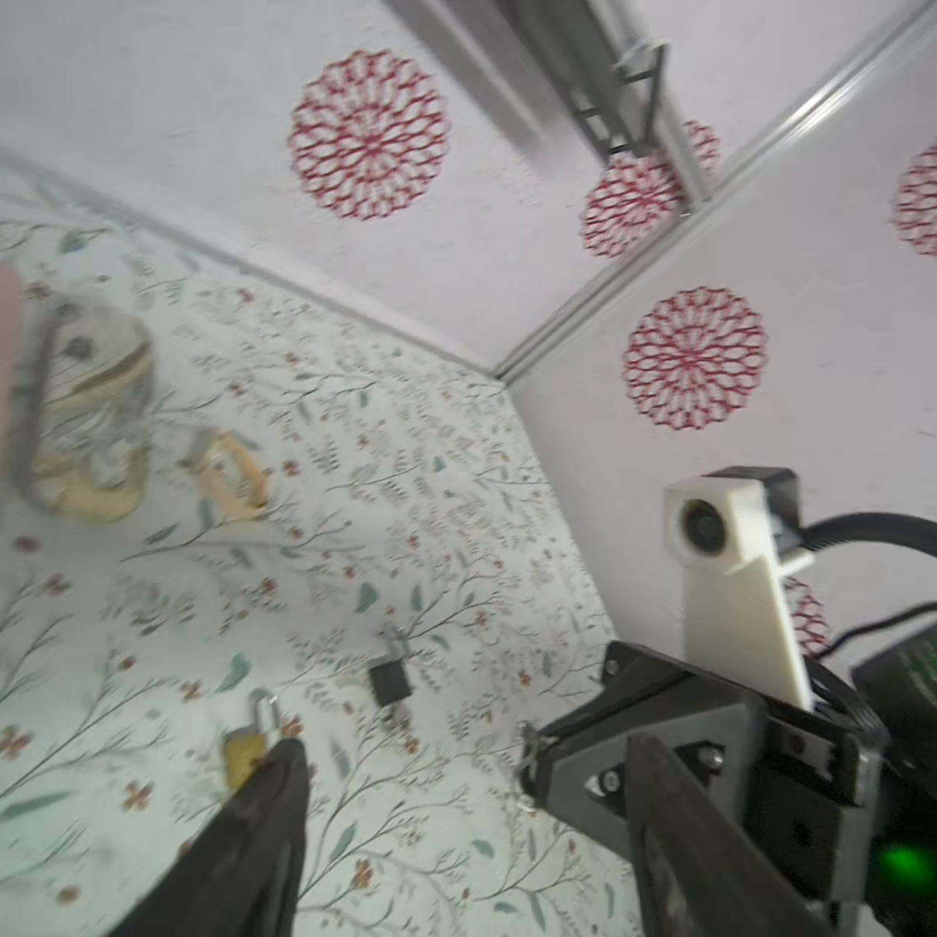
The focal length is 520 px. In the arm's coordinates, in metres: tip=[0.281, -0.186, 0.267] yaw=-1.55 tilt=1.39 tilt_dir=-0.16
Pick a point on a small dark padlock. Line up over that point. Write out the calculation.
Small dark padlock: at (390, 682)
Where the gripper would land: below the picture
Error right in the picture ≈ 0.163 m
Error up in the picture ≈ 0.168 m
Picture right, in the arm's axes = (cos(yaw), sin(yaw)) = (cos(-1.55), sin(-1.55)) = (0.021, -1.000)
Picture up, in the arm's axes = (-sin(yaw), cos(yaw)) = (1.000, 0.021)
Move = error right · picture right + error up · picture up = 0.163 · (0.021, -1.000) + 0.168 · (1.000, 0.021) = (0.171, -0.159) m
New position = tip + move = (0.281, -0.186) + (0.171, -0.159) = (0.452, -0.345) m
Length of the move = √(0.171² + (-0.159)²) = 0.233 m
Already lined up (within 0.02 m)? 0.233 ≥ 0.02, so no
